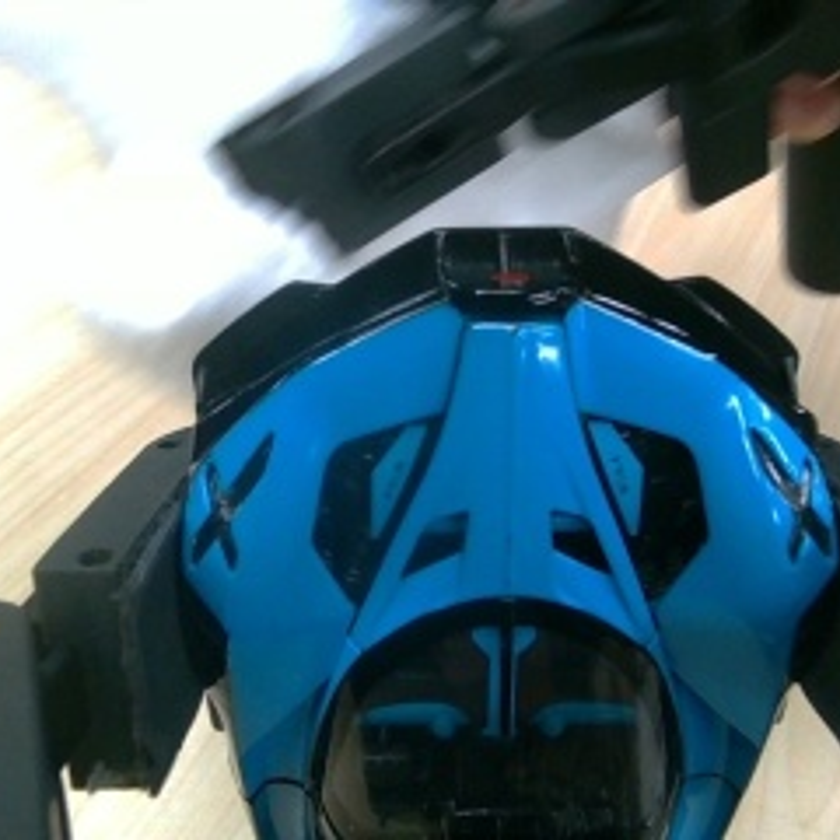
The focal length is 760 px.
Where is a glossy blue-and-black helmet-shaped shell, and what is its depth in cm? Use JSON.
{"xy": [509, 519], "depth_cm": 6.3}
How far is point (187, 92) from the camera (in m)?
0.106
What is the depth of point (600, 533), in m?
0.064
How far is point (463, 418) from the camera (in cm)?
6.2
